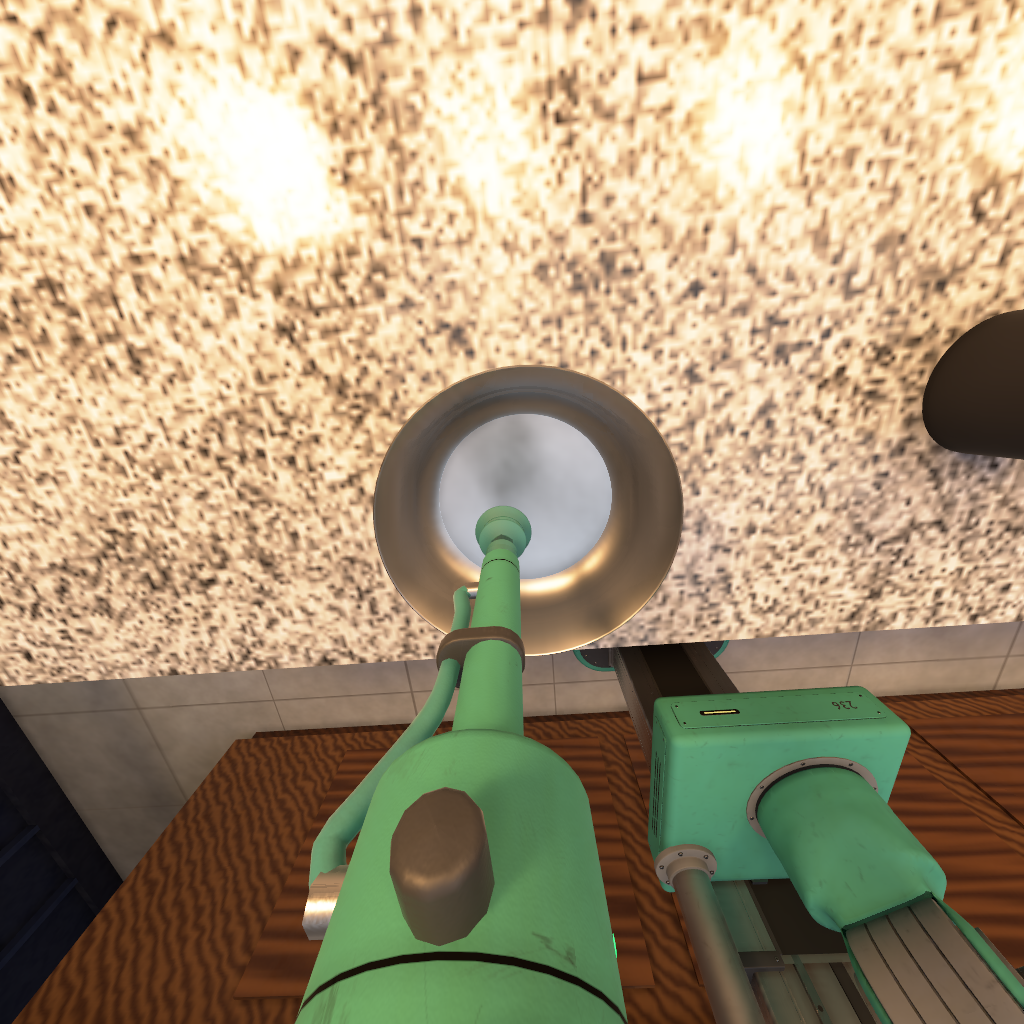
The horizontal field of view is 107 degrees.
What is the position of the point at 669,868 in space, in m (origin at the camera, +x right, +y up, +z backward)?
(0.230, -0.520, -0.547)

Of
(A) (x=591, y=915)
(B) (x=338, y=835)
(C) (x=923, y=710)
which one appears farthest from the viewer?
(C) (x=923, y=710)

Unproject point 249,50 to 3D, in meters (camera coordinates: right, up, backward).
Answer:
(-0.171, 0.300, -0.244)

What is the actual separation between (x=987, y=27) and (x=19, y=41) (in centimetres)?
61.9

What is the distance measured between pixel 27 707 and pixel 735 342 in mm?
2825

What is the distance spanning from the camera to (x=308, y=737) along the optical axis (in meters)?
1.59

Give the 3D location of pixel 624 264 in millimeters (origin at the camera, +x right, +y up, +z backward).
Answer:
(84, 185, -280)

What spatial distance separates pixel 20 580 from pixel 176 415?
25.9 centimetres

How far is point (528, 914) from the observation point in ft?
0.15

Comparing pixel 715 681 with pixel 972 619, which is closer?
pixel 972 619

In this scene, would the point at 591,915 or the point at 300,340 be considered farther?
the point at 300,340

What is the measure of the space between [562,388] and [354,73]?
0.26 m

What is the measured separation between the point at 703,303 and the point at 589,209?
0.11 m

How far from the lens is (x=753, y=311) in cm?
28.9

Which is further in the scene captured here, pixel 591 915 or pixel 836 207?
pixel 836 207

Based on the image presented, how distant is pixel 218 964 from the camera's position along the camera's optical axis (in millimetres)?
961

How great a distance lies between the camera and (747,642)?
1.48 meters

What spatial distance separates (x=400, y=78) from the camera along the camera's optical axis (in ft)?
0.81

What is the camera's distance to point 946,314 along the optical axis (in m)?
0.29

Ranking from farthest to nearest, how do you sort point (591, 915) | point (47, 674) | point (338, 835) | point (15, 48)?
point (47, 674) > point (15, 48) > point (338, 835) > point (591, 915)

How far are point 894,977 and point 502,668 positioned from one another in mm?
578

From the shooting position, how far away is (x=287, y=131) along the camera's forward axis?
0.843ft

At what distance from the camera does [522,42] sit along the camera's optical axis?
241 millimetres
